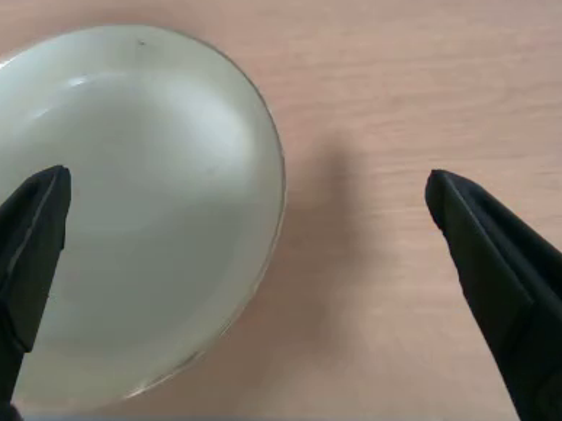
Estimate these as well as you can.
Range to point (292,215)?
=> The camera is 20.3 centimetres from point (292,215).
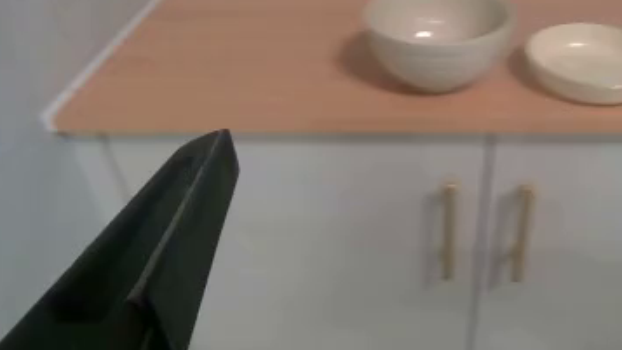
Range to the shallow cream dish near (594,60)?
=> The camera is 57.6 centimetres from the shallow cream dish near (594,60).
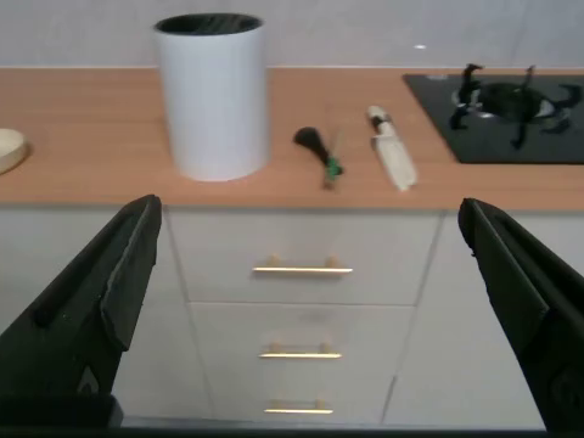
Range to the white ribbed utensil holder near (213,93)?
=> The camera is 47.0 centimetres from the white ribbed utensil holder near (213,93).
